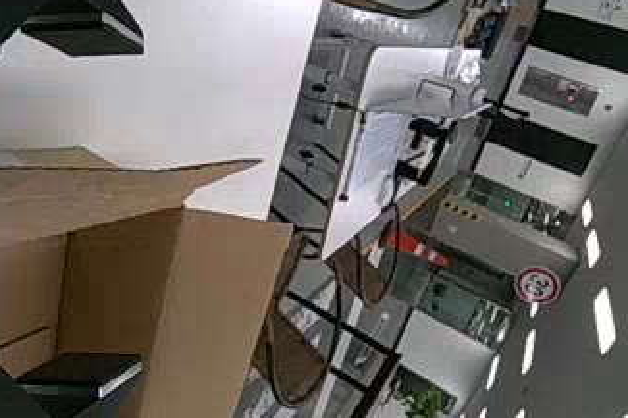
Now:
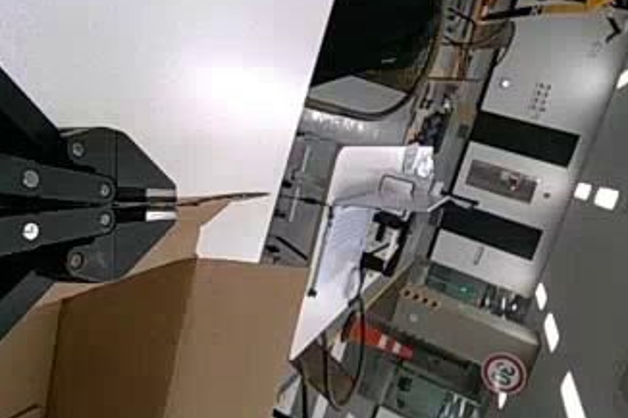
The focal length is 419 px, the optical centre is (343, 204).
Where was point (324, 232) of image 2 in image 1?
[356, 137]
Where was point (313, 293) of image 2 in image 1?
[344, 199]
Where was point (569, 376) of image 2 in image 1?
[604, 291]
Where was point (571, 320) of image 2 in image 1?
[615, 238]
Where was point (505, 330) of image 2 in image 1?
[545, 245]
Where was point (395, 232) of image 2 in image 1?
[432, 140]
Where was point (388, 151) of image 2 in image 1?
[428, 53]
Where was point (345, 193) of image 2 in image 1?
[380, 98]
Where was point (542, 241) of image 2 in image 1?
[596, 157]
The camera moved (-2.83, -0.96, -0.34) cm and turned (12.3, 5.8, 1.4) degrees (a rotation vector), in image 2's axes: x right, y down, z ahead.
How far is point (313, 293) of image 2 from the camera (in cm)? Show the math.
Same point in image 1: (344, 199)
Lens distortion: small
Corrected for the turn = (344, 199) rotated by (-12.3, -5.8, -1.4) degrees = (302, 291)
Disparity in x = 302 - 313 = -11 px
Pixels from centre = 302 - 343 = -41 px
Depth = (focal length * move right - pixels from centre * move ahead) / disparity = (419 * (-2.83) - (-41) * (-0.34)) / (-11) = (-1185.77 - 13.94) / (-11) = -1199.71 / (-11) = 109.1 cm
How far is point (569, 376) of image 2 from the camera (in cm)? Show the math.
Same point in image 1: (604, 291)
Lens distortion: small
Corrected for the turn = (604, 291) rotated by (-12.3, -5.8, -1.4) degrees = (566, 376)
Disparity in x = 566 - 569 = -3 px, too small to triangulate
Depth by eye: about 529.2 cm
